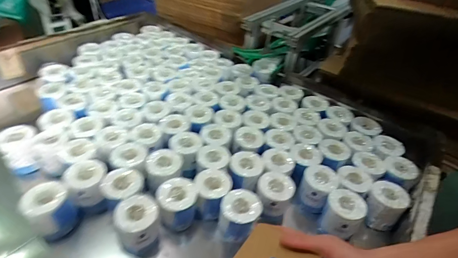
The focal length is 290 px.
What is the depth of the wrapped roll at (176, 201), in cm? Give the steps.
Endpoints: (176, 177), (176, 231)
True size ≈ 14.4 cm
Apparent size = 231 - 177 = 54 px
Depth = focal length × true size / apparent size = 290 × 14.4 / 54 = 77.3 cm
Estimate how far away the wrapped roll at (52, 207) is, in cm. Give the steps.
Endpoints: (33, 186), (65, 235)
True size ≈ 14.6 cm
Apparent size = √((65 - 33)² + (235 - 186)²) = 59 px
Depth = focal length × true size / apparent size = 290 × 14.6 / 59 = 71.8 cm
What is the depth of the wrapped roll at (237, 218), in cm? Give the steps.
Endpoints: (240, 188), (240, 241)
True size ≈ 13.9 cm
Apparent size = 241 - 188 = 53 px
Depth = focal length × true size / apparent size = 290 × 13.9 / 53 = 76.1 cm
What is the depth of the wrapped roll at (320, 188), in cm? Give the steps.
Endpoints: (329, 167), (301, 207)
True size ≈ 14.1 cm
Apparent size = √((329 - 301)² + (207 - 167)²) = 49 px
Depth = focal length × true size / apparent size = 290 × 14.1 / 49 = 83.4 cm
